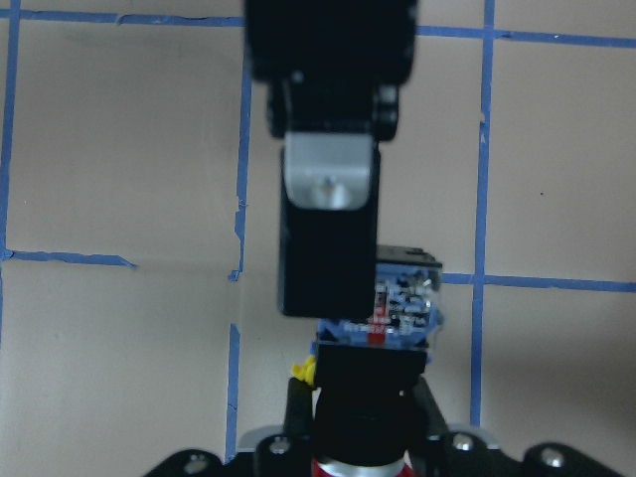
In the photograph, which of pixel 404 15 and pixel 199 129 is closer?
pixel 404 15

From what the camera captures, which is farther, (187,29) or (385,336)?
(187,29)

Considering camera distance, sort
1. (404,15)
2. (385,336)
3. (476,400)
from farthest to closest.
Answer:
(476,400) → (385,336) → (404,15)

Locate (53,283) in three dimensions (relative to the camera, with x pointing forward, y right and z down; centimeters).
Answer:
(46.0, -26.8, 4.3)

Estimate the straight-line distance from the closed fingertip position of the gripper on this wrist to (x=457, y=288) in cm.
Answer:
32.2

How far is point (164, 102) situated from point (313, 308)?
0.40 meters

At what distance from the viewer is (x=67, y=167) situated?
0.46 m

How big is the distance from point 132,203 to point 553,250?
16.59 inches

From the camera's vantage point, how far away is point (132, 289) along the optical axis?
460mm

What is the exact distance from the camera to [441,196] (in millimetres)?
459

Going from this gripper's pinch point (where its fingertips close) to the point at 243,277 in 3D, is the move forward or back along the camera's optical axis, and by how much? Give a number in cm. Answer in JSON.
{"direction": "forward", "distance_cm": 29.9}

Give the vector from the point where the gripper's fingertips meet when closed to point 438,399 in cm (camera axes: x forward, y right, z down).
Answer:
(29.5, 10.4, 10.0)

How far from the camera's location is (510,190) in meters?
0.46

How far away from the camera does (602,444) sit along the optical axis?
0.45 metres

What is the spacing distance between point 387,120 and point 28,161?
1.502 ft

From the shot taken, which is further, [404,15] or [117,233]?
[117,233]

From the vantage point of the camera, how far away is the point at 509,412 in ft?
1.49

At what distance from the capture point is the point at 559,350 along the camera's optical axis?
45.5 cm

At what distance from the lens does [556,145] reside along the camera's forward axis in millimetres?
459

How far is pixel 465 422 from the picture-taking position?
1.491 feet

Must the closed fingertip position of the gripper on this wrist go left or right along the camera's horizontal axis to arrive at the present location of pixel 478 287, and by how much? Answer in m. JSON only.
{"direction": "right", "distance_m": 0.144}

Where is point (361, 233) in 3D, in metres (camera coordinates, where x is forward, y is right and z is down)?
(0.121, 0.011, -0.002)

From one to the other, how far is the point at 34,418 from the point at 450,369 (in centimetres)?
41.8

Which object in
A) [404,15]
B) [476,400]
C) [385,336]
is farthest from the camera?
[476,400]

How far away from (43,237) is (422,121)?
397mm

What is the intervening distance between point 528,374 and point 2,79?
1.986 ft

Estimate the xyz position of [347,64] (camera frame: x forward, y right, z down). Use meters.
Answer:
(0.112, 0.006, -0.043)
